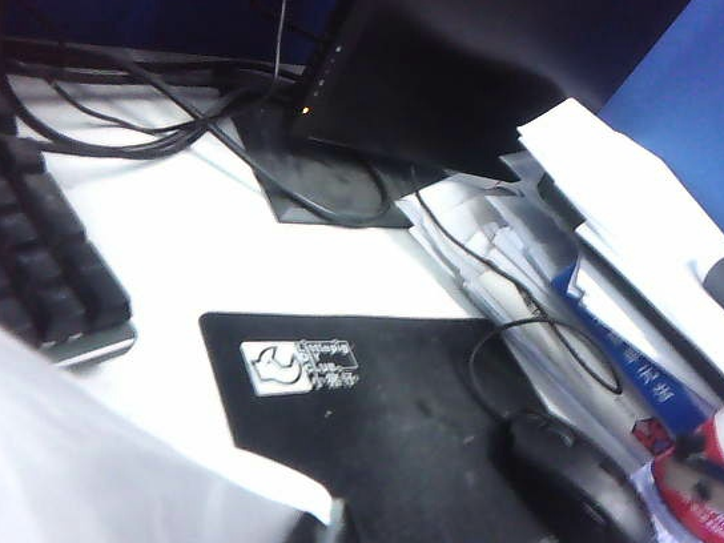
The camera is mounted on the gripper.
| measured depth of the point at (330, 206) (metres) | 0.468 |
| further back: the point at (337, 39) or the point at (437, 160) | point at (437, 160) |
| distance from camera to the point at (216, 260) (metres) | 0.370 |
